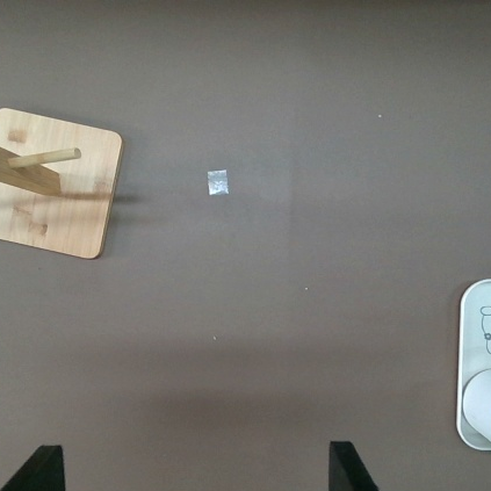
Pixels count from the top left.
Prompt: Report the small white scrap at <217, 177>'s offset above or below the gripper's aim line in the gripper frame.
Options: 15.9 centimetres up | 15.9 centimetres down
Response: 15.9 centimetres up

Prompt: find the forward offset of the small white scrap at <217, 177> from the fingertips along the gripper's pointing direction
Options: 80.6 centimetres | 158.3 centimetres | 41.1 centimetres
Response: 41.1 centimetres

